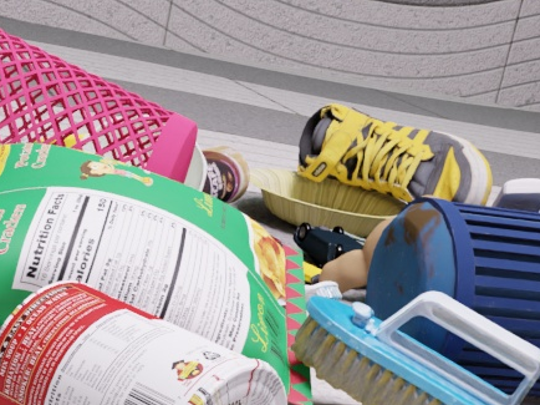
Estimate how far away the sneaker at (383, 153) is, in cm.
118.2
